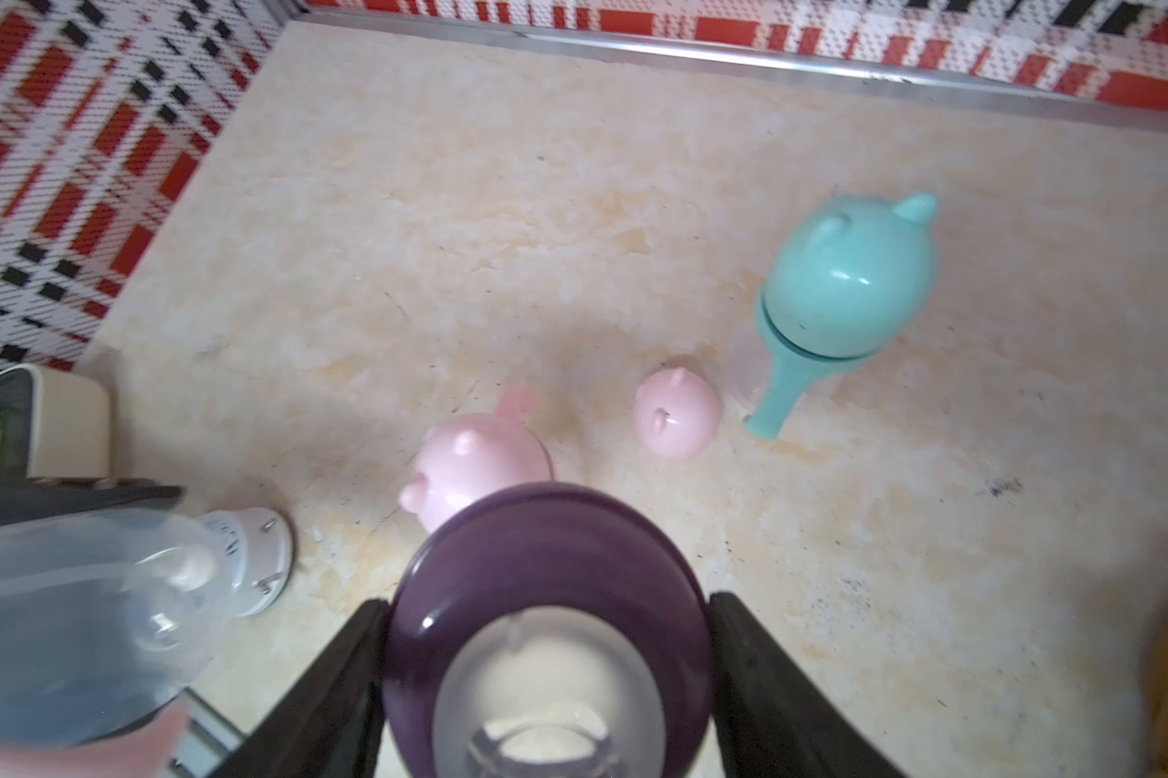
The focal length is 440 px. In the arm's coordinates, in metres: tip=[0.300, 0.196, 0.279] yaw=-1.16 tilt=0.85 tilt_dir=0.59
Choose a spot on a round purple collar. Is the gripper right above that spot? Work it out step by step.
Round purple collar: pixel (551, 537)
Going straight down, the gripper lands at: (547, 636)
Error right in the image ≈ 0.004 m
Error up in the image ≈ 0.018 m
Image right, in the arm's axes = (cos(yaw), sin(yaw)) = (cos(-1.16), sin(-1.16)) = (0.399, -0.917)
Image up, in the arm's axes = (-sin(yaw), cos(yaw)) = (0.917, 0.399)
Move = error right * image right + error up * image up = 0.004 * (0.399, -0.917) + 0.018 * (0.917, 0.399) = (0.018, 0.004) m
Goal = tip + move = (0.300, 0.196) + (0.018, 0.004) = (0.318, 0.200) m
Length of the move = sqrt(0.018^2 + 0.004^2) = 0.018 m
Lined up (within 0.02 m)? 0.018 < 0.02, so yes
